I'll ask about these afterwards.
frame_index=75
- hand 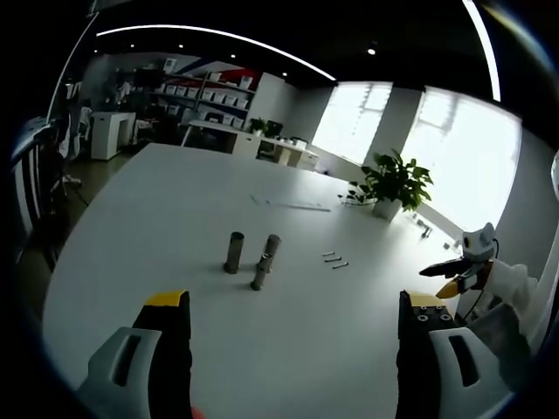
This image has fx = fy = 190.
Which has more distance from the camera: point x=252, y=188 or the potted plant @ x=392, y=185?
The potted plant @ x=392, y=185 lies farther out.

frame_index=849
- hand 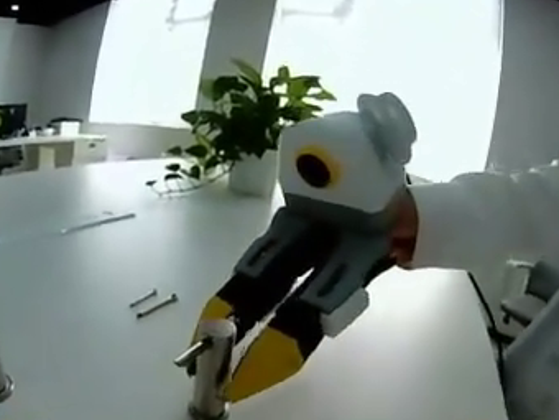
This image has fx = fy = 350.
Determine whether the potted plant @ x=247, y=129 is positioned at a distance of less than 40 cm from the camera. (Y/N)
N

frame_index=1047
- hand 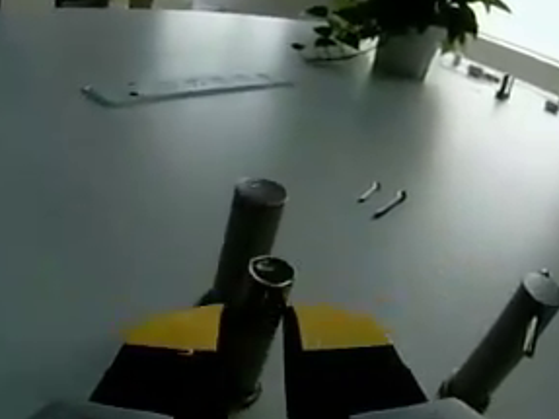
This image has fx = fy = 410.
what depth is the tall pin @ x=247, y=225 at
That's 14.9 cm.

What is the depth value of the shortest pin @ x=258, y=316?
That's 11.9 cm.

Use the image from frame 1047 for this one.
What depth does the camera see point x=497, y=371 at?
Around 14.0 cm.

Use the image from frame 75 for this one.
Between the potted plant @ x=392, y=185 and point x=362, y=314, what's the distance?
It comes to 74.1 cm.

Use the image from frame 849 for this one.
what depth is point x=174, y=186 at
Roughly 85.7 cm.

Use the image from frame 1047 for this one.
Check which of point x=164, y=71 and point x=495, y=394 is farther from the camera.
It's point x=164, y=71.

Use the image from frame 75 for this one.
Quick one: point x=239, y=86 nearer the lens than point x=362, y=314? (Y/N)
N

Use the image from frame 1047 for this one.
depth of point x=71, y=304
Close to 15.7 cm.

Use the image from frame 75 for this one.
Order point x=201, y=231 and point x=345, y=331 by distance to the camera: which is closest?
I'd say point x=345, y=331.

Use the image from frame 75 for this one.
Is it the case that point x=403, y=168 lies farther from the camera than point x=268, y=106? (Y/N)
N

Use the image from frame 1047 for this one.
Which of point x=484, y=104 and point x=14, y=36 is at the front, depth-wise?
It looks like point x=14, y=36 is nearer.

